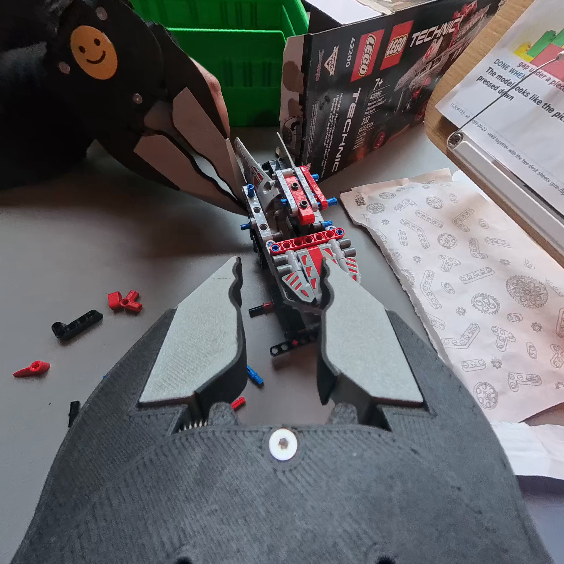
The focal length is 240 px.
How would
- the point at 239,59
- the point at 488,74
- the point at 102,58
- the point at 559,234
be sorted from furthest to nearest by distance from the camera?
1. the point at 239,59
2. the point at 488,74
3. the point at 559,234
4. the point at 102,58

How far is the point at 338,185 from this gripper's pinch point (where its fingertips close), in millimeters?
191

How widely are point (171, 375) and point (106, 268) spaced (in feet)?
0.681

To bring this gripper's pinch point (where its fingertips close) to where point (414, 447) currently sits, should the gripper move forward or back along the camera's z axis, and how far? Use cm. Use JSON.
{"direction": "back", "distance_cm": 10.3}

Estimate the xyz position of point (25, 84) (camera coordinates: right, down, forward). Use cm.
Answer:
(-22.9, -17.6, 21.1)

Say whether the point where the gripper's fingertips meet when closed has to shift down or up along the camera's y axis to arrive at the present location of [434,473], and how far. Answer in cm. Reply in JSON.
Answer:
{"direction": "down", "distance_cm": 5.1}

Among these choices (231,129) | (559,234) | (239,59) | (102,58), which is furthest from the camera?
(231,129)

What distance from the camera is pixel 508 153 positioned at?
20.3cm

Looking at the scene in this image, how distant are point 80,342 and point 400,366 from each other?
9.09 inches

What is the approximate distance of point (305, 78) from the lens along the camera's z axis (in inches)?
7.10

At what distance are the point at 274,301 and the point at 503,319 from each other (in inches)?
7.65

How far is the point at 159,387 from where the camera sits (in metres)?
0.065

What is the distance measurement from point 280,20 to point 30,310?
52.1 cm

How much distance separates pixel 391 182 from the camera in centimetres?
28.9

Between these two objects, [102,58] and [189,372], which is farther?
[102,58]

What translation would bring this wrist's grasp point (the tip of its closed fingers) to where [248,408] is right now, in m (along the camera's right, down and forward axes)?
(-0.024, 0.107, 0.022)

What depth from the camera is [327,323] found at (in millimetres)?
86

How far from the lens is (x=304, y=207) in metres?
0.153

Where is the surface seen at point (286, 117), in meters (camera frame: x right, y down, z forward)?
(0.004, -0.146, 0.211)

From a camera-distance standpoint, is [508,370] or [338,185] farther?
[338,185]

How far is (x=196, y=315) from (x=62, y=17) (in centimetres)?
20.1

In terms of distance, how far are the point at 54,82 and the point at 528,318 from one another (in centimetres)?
39.3

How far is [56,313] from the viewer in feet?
0.653

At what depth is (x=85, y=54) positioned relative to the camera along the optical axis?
5.91 inches

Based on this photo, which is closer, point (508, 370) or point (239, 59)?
point (508, 370)

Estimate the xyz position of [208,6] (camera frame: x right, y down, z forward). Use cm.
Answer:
(-11.2, -41.8, 35.9)

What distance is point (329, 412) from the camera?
0.579ft
